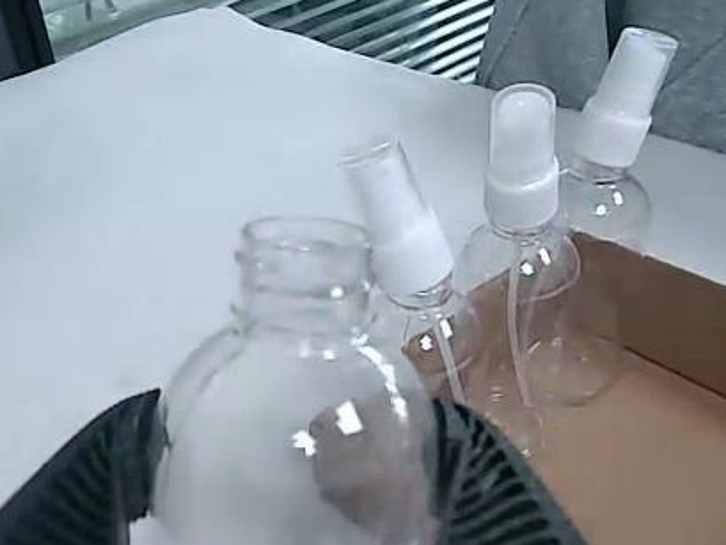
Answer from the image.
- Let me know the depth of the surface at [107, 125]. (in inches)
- That's 23.6 inches.
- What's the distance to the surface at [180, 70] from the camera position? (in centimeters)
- It's 68.4 centimeters away.
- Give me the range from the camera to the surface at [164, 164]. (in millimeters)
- It's 546 millimeters away.
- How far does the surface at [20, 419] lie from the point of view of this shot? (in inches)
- 13.9 inches from the camera.
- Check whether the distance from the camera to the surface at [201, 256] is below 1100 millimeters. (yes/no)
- Yes.
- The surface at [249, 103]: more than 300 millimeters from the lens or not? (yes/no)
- Yes.
